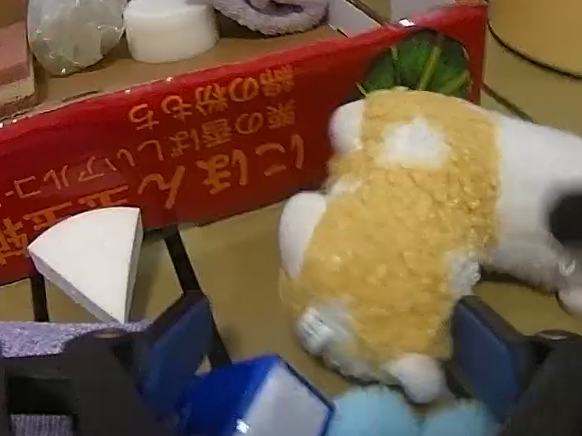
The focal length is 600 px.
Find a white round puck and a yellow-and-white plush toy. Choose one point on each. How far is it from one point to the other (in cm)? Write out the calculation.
White round puck: pixel (168, 22), depth ~ 34.3 cm
Yellow-and-white plush toy: pixel (421, 216), depth ~ 16.2 cm
Gap across the image ~ 15.9 cm
Depth gap = 34.3 - 16.2 = 18.1 cm
Total distance = sqrt(gap across the image**2 + depth gap**2) = sqrt(15.9**2 + 18.1**2) = 24.1 cm
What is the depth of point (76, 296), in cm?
19.1
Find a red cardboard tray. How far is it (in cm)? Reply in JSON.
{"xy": [102, 168], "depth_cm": 19.9}
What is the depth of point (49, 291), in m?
0.21
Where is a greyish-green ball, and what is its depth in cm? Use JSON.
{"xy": [76, 17], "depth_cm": 32.4}
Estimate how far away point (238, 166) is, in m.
0.22
